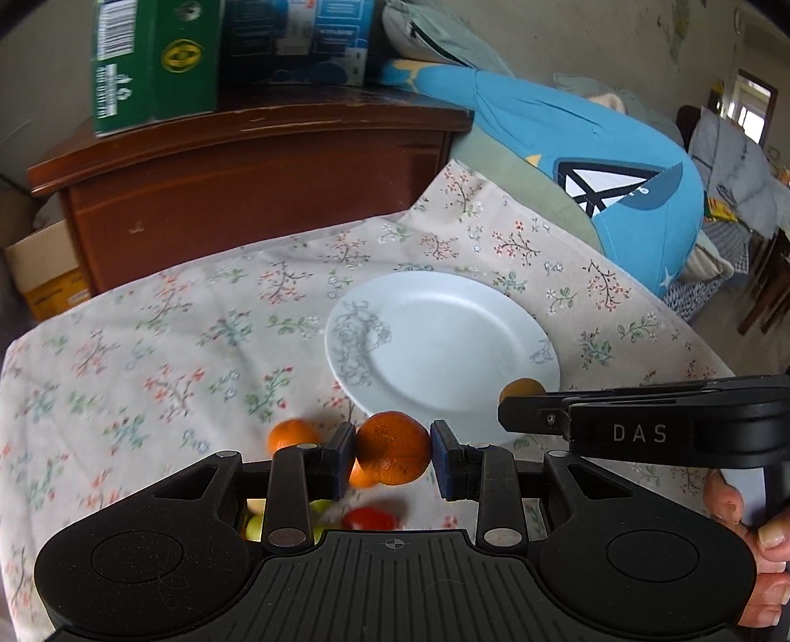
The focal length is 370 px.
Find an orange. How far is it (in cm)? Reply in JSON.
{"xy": [393, 444], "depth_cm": 13.6}
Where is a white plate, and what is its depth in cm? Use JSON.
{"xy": [432, 346], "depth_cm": 31.9}
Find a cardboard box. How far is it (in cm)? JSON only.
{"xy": [272, 41], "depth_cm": 39.6}
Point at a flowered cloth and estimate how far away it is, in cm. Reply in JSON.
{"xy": [182, 364], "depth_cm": 26.6}
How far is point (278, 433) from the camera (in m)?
0.216
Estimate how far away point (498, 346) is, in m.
0.331
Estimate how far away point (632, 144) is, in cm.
25.9
